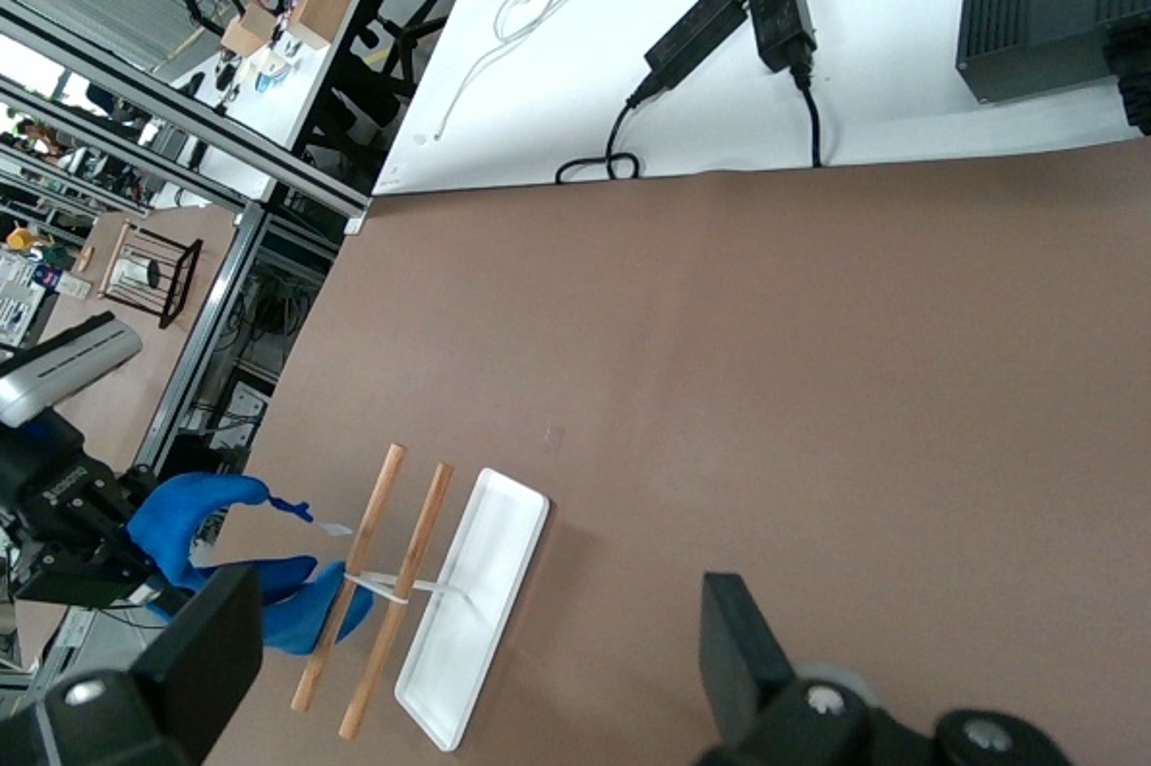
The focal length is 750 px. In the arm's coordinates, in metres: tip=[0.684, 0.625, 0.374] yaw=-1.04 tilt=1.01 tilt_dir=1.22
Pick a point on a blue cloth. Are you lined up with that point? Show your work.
Blue cloth: pixel (165, 525)
Spot straight below the gripper: (1031, 708)
Gap right in the picture ≈ -0.338 m
Gap up in the picture ≈ 0.107 m
Picture right, in the arm's axes = (cos(yaw), sin(yaw)) = (cos(-1.04), sin(-1.04)) = (0.506, -0.862)
Picture up, in the arm's axes = (-sin(yaw), cos(yaw)) = (0.862, 0.506)
Move = gap right × picture right + gap up × picture up = -0.338 × (0.506, -0.862) + 0.107 × (0.862, 0.506) = (-0.079, 0.345) m
Target = tip + move = (0.684, 0.625) + (-0.079, 0.345) = (0.605, 0.970) m
Distance to move = √((-0.079)² + 0.345²) = 0.354 m
Lined up (within 0.02 m)? 0.354 ≥ 0.02, so no
